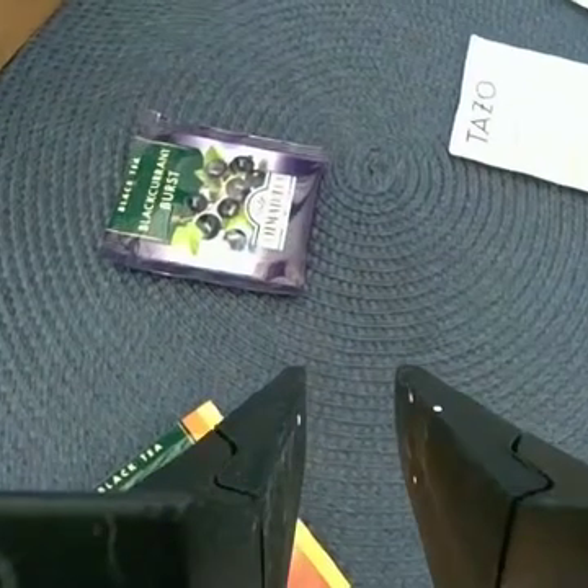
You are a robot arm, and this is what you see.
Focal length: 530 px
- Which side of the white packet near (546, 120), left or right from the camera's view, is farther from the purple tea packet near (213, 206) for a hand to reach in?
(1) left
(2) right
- (2) right
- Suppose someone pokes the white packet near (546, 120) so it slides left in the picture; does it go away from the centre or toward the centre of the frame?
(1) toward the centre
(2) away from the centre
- (1) toward the centre
